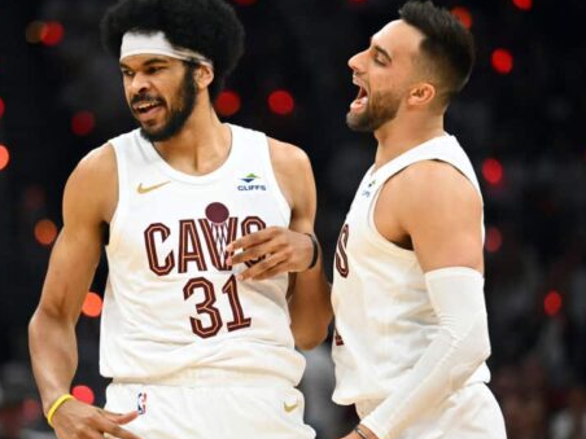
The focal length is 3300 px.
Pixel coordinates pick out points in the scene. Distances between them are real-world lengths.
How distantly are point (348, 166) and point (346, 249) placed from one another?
12.5 m

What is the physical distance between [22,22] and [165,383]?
1348cm

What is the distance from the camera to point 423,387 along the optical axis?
863cm

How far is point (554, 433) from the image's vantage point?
17.1 meters

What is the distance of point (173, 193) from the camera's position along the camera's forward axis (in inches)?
396

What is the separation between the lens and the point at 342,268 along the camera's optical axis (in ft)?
30.8

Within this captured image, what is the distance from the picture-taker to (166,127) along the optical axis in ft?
33.0

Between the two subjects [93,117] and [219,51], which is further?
[93,117]

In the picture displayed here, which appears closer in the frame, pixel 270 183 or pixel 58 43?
pixel 270 183

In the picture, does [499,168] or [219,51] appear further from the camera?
[499,168]

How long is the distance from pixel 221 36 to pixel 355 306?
141cm

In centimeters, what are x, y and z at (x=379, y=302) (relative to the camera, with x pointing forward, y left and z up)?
(914, -24, -23)

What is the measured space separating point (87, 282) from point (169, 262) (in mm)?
491

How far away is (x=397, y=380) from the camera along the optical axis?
9.01 metres

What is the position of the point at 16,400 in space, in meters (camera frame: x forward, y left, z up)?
(17.10, 1.44, -0.94)

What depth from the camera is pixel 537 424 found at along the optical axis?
17.1 metres

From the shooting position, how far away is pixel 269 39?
73.5 feet

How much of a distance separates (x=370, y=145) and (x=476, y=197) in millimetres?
13155

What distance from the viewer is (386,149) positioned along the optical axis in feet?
30.9

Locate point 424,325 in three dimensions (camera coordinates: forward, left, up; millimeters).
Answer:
(9108, -363, -293)

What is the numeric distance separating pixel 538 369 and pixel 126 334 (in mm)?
8696
